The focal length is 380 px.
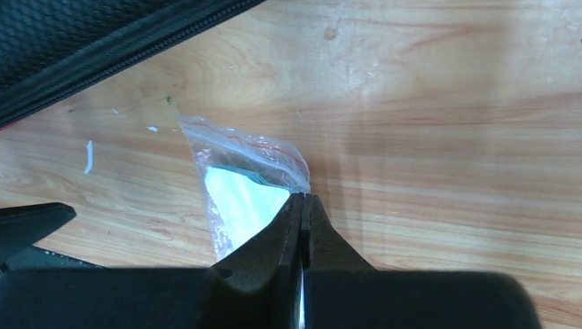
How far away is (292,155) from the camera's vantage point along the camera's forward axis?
0.180m

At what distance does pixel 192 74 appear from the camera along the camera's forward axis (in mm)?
183

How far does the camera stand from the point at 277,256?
0.086 metres

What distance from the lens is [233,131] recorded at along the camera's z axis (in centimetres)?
18.9

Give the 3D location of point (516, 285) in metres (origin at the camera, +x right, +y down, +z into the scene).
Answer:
(0.020, 0.011, 0.033)

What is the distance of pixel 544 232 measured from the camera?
0.144 metres

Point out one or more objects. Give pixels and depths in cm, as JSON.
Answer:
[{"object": "plastic bag", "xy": [245, 191], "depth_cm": 18.7}, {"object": "medicine kit", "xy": [81, 4], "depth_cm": 12.6}]

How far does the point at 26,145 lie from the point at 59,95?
0.180 m

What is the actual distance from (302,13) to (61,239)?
0.305 m

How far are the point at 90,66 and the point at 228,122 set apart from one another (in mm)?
68

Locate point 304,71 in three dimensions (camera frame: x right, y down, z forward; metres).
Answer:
(0.006, -0.038, 0.156)

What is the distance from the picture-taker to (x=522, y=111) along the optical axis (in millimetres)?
126

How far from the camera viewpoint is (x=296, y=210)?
0.123m

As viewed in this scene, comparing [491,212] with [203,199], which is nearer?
[491,212]

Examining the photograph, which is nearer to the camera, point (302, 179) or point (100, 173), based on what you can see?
point (302, 179)

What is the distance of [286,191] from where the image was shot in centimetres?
17.7

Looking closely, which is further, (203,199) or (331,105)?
(203,199)

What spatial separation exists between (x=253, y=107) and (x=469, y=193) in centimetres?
10.1
